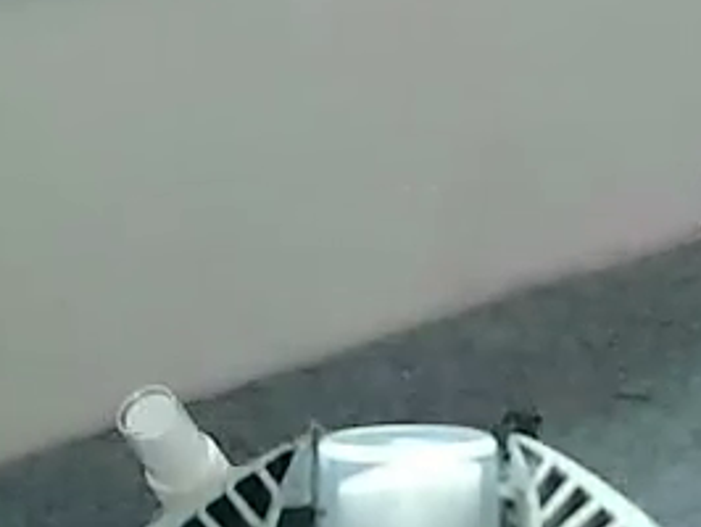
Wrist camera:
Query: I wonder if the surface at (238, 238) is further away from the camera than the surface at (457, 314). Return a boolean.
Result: false
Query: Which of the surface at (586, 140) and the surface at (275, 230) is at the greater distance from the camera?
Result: surface at (586, 140)
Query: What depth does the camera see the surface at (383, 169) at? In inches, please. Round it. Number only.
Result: 22
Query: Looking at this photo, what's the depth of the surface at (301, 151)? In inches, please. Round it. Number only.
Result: 21
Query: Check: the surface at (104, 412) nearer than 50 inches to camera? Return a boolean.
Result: true
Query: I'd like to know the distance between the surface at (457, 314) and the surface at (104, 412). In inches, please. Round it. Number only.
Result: 8
